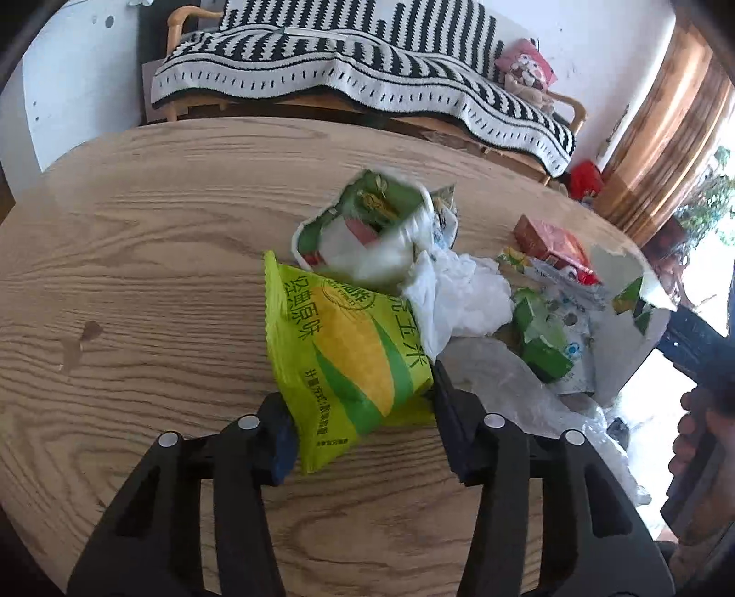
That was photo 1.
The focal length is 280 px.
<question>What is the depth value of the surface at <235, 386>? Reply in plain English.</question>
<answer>The surface at <235, 386> is at a depth of 11.9 centimeters.</answer>
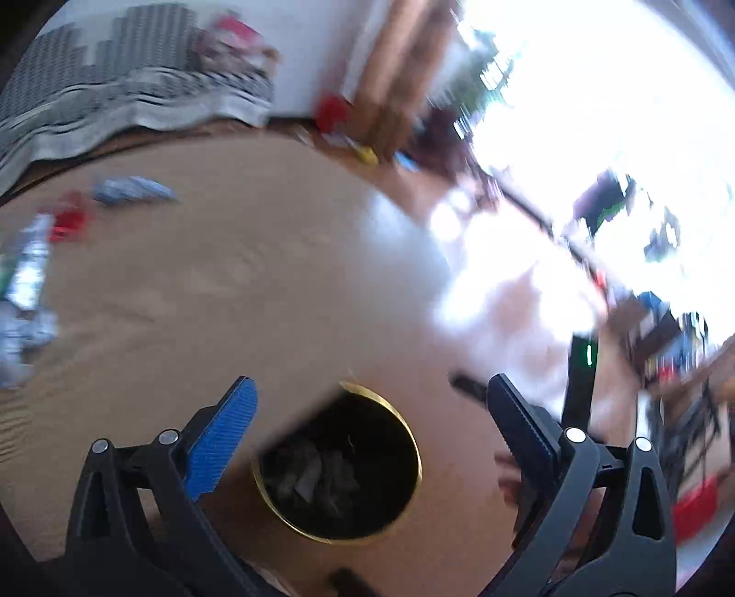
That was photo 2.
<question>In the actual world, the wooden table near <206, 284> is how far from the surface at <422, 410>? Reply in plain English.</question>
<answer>The Euclidean distance from the wooden table near <206, 284> to the surface at <422, 410> measures 74.9 centimeters.</answer>
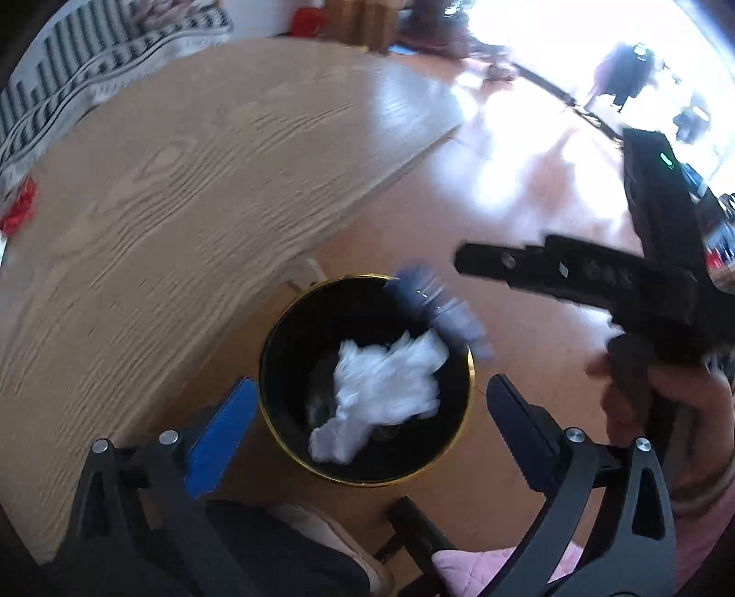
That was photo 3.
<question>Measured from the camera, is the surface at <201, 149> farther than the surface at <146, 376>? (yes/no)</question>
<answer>Yes.</answer>
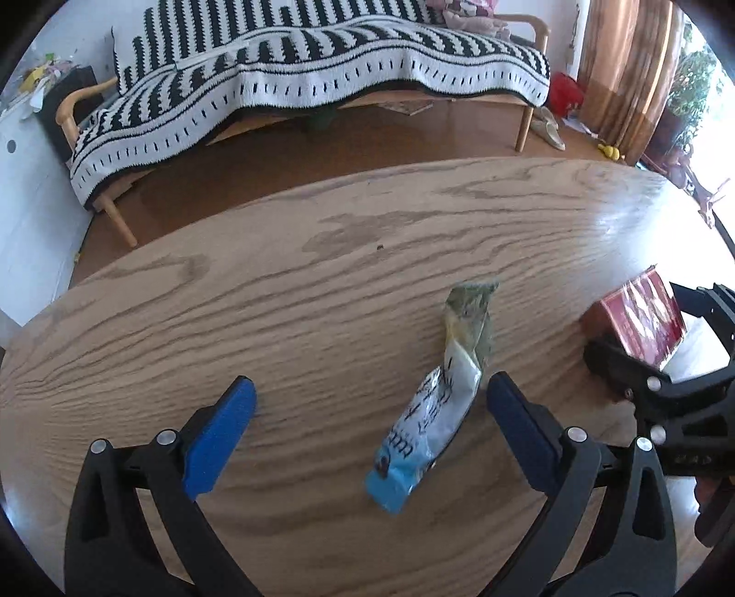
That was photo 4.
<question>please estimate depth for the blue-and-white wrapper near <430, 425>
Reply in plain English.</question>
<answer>Seen from the camera, the blue-and-white wrapper near <430, 425> lies at a depth of 8.9 centimeters.</answer>
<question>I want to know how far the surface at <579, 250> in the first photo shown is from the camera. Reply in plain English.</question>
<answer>The surface at <579, 250> in the first photo shown has a depth from the camera of 23.3 centimeters.</answer>
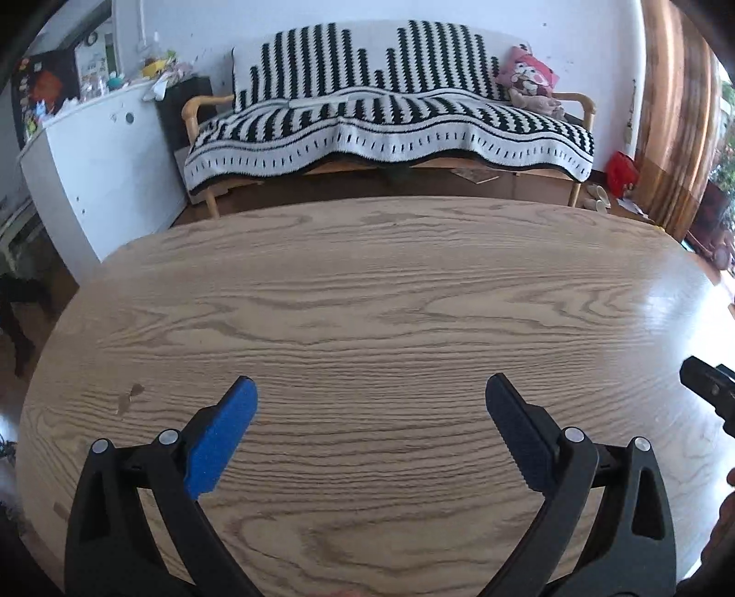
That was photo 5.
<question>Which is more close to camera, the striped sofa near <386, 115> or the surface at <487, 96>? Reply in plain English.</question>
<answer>Of the striped sofa near <386, 115> and the surface at <487, 96>, the camera is closer to the striped sofa near <386, 115>.</answer>
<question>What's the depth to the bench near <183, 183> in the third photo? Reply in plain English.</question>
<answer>Relative to the camera, the bench near <183, 183> in the third photo sits at a depth of 14.4 centimeters.</answer>
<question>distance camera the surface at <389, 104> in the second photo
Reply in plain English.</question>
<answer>The surface at <389, 104> in the second photo appears at a camera distance of 175.8 centimeters.</answer>
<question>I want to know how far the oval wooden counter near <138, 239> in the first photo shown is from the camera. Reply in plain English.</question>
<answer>The distance between the lens and the oval wooden counter near <138, 239> in the first photo shown is 14.4 centimeters.</answer>
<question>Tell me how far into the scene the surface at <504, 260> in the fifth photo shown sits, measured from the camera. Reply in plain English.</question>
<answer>The estimated depth of the surface at <504, 260> in the fifth photo shown from the camera is 26.9 centimeters.</answer>
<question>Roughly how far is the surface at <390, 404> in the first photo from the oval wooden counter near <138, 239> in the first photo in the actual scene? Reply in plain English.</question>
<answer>The distance from the surface at <390, 404> in the first photo to the oval wooden counter near <138, 239> in the first photo is 19.1 centimeters.</answer>
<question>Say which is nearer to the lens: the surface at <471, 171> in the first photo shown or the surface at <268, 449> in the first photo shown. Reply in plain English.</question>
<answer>For the surface at <471, 171> in the first photo shown versus the surface at <268, 449> in the first photo shown, closer to the camera is the surface at <268, 449> in the first photo shown.</answer>
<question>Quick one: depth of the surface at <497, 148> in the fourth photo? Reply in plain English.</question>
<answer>The surface at <497, 148> in the fourth photo is at a depth of 107.3 centimeters.</answer>
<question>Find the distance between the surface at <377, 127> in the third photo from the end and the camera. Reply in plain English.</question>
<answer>Measured from the camera, the surface at <377, 127> in the third photo from the end is 18.9 centimeters away.</answer>
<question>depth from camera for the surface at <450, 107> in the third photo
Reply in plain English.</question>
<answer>As far as I can tell, the surface at <450, 107> in the third photo is 22.8 centimeters from the camera.</answer>
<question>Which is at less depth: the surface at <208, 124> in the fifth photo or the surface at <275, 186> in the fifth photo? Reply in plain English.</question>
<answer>Weighing the surface at <208, 124> in the fifth photo against the surface at <275, 186> in the fifth photo for camera distance, the nearer is the surface at <208, 124> in the fifth photo.</answer>
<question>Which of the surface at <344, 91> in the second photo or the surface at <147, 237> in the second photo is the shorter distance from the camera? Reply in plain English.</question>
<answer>Between the surface at <344, 91> in the second photo and the surface at <147, 237> in the second photo, the one that comes first in depth is the surface at <147, 237> in the second photo.</answer>
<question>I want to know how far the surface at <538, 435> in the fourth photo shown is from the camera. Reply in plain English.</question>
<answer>In camera coordinates, the surface at <538, 435> in the fourth photo shown has a depth of 6.6 centimeters.</answer>
